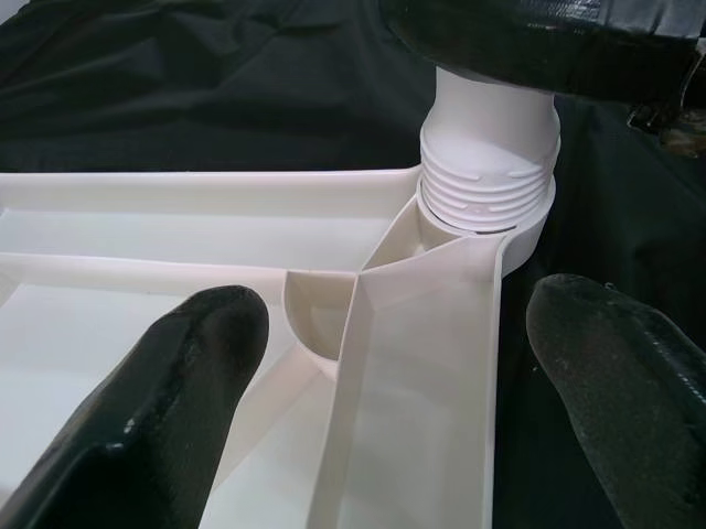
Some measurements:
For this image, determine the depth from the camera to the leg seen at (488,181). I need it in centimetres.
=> 15.6 cm
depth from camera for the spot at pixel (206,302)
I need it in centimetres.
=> 8.1 cm
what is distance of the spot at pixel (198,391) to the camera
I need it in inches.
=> 2.7 in
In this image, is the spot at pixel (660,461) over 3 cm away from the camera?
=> yes
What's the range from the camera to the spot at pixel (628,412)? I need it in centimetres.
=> 6.9 cm
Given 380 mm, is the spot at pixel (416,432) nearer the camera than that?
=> yes
